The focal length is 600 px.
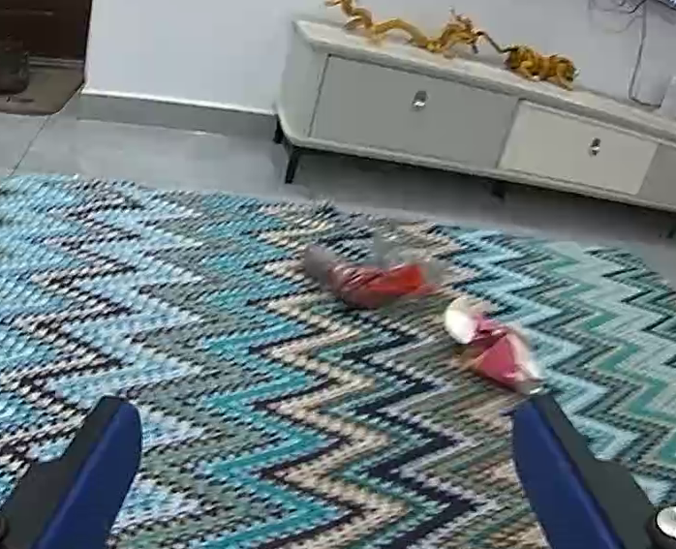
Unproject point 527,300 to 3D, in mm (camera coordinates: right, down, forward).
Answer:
(139, 20, 422)

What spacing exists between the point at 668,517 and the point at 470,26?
1744 millimetres

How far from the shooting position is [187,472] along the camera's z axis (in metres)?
0.235

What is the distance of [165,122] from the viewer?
1709 millimetres

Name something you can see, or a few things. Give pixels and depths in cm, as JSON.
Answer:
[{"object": "zigzag rug", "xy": [240, 463], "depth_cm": 24.7}, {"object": "white TV cabinet", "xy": [511, 134], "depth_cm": 166.1}]

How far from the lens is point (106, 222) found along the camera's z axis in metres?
0.378

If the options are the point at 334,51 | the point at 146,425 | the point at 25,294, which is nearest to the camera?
the point at 146,425

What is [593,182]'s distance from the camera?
1.821 m

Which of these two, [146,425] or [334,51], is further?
[334,51]

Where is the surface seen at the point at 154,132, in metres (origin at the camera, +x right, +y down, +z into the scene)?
(-0.546, -0.420, 1.678)

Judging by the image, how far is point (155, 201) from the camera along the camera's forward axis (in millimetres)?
416

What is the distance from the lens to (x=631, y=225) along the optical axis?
2.030m

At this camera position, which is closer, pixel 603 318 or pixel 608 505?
pixel 608 505

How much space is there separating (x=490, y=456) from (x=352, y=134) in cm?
135.1

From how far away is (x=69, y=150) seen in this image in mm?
1468

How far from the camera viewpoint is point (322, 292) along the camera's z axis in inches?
14.63

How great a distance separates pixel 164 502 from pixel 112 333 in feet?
0.349

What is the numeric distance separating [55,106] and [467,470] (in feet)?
5.858
